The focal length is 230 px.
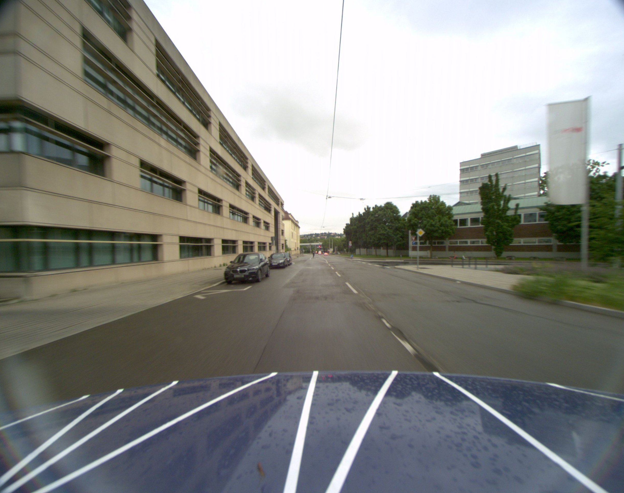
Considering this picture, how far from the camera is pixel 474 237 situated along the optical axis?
135ft

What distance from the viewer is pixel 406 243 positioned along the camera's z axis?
50.9 metres

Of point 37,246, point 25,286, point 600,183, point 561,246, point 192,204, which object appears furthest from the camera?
point 561,246

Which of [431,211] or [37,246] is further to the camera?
[431,211]

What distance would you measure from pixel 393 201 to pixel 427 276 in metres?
42.6

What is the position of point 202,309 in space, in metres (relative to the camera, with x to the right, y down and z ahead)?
(-3.36, 1.94, 7.20)

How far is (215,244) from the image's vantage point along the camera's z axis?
23.1 meters

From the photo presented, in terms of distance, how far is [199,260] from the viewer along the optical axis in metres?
20.0

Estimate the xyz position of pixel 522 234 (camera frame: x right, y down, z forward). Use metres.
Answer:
(33.27, -1.86, 36.46)

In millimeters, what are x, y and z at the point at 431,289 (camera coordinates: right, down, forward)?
(4842, 1740, 9333)

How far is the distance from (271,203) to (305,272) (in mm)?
37621

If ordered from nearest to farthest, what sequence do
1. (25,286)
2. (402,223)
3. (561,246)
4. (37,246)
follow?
(25,286) < (37,246) < (561,246) < (402,223)

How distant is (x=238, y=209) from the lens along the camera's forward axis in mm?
31901

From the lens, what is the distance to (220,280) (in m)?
13.7

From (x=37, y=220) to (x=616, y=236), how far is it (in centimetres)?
3030

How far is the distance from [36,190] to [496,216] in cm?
4483

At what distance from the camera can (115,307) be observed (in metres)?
7.58

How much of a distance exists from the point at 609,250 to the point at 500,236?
67.2ft

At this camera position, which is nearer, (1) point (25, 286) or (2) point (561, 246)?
(1) point (25, 286)

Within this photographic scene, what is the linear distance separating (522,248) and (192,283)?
46353mm

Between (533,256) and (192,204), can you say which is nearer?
(192,204)

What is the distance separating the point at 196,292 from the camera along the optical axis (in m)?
10.3

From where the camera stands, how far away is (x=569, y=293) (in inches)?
246
